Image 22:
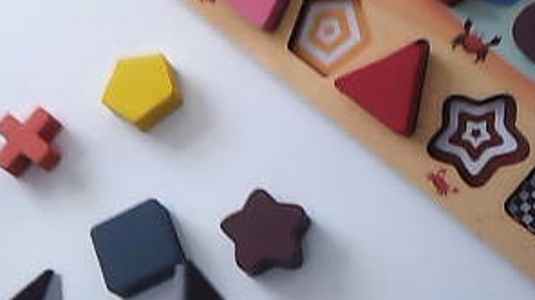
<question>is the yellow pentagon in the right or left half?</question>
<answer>Left.</answer>
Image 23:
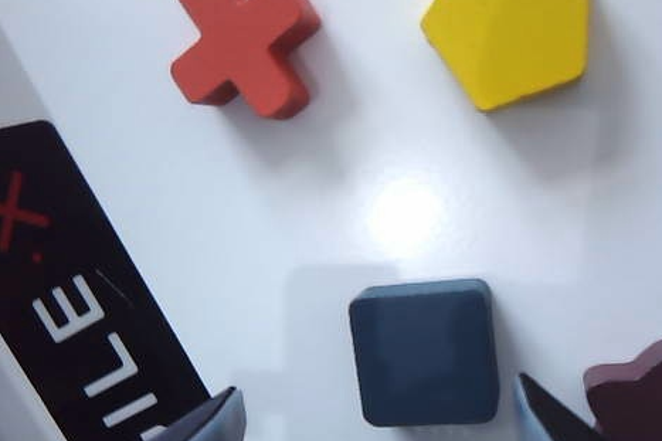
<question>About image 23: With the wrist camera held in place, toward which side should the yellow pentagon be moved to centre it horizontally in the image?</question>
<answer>Left.</answer>
